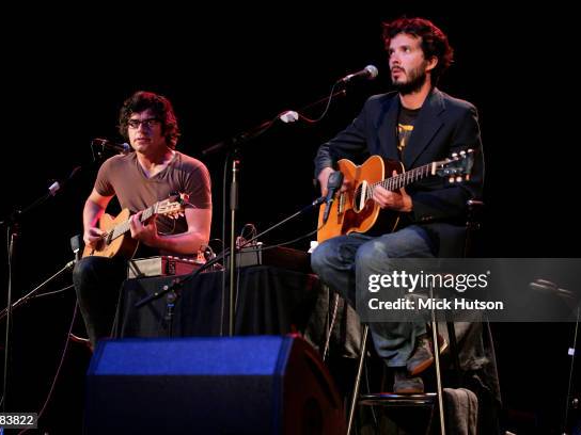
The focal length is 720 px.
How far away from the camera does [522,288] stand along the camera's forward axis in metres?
4.53

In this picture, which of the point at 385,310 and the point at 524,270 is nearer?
the point at 385,310

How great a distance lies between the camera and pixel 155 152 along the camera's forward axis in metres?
4.84

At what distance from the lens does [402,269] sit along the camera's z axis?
3.27 metres

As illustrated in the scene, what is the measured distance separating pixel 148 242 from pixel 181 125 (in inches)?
76.9

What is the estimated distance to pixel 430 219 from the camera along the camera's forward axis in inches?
132

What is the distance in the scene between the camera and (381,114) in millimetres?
3799

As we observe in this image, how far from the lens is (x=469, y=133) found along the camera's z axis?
3.49 meters

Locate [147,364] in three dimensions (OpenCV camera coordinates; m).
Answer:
(-0.47, 0.49, 2.39)

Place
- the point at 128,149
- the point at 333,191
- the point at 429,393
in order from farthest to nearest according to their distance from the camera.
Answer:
the point at 128,149 → the point at 333,191 → the point at 429,393

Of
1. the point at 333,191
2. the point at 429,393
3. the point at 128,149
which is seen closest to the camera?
the point at 429,393

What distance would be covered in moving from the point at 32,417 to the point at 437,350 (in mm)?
2748

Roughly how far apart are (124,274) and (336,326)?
1.49m

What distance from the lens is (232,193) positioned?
10.9 feet

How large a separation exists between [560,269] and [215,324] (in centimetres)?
233

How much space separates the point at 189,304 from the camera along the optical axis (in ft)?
12.8

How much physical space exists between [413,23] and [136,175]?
6.96ft

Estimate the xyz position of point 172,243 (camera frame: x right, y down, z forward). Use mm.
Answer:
(-729, 162, 4448)

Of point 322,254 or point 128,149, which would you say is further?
point 128,149

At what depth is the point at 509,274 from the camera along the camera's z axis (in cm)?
456

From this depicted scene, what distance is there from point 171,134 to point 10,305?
1.53 meters

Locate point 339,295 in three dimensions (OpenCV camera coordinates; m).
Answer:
(0.26, 0.41, 3.80)

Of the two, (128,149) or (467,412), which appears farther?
(128,149)
